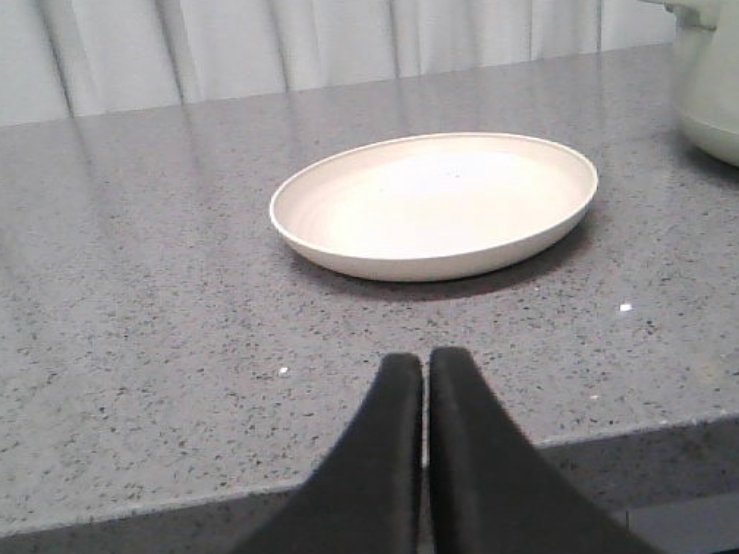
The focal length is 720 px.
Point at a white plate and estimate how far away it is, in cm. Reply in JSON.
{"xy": [449, 204], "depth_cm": 44.7}
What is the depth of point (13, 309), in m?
0.389
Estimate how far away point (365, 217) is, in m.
0.438
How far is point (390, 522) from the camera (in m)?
0.070
